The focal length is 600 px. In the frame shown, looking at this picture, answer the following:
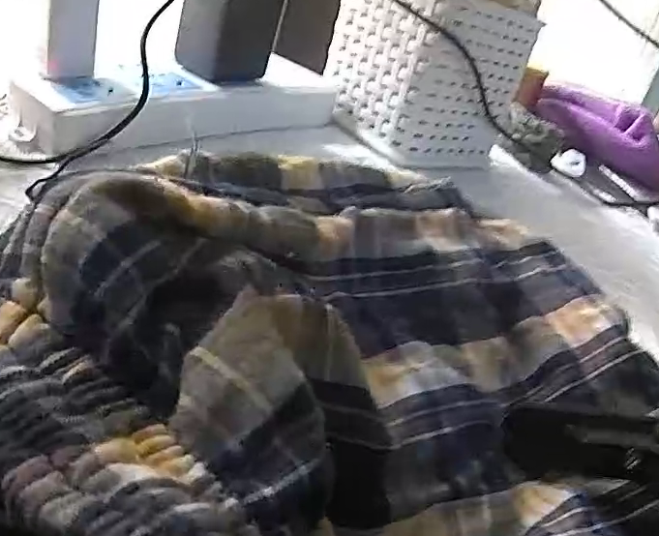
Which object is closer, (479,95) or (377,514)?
(377,514)

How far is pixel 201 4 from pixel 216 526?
29.4cm

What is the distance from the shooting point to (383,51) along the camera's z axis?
1.130ft

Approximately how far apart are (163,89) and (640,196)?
0.395m

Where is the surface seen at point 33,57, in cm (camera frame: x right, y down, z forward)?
(-15.0, -12.2, 27.9)

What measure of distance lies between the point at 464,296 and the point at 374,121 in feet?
0.713

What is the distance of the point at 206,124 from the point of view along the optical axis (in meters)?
0.310

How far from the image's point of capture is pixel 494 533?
0.423 feet

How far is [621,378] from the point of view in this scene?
6.66 inches

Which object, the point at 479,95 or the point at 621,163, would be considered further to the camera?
the point at 621,163

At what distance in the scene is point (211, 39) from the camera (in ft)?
0.997

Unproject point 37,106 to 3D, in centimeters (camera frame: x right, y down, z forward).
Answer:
(-13.5, -8.5, 25.6)

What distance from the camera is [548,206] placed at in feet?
1.286

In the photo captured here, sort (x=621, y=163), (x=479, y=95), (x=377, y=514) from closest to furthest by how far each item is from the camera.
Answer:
(x=377, y=514)
(x=479, y=95)
(x=621, y=163)

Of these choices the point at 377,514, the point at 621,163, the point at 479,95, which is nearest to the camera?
the point at 377,514

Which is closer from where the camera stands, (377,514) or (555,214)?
(377,514)

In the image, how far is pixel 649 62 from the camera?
0.951m

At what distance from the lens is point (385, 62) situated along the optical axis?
1.134ft

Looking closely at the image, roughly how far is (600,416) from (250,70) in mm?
263

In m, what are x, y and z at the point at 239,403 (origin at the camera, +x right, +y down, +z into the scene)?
(-0.014, 0.022, 0.092)

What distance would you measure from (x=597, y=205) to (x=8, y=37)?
0.463 meters

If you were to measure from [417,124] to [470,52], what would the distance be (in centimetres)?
5.5

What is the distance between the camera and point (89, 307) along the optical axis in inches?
3.73
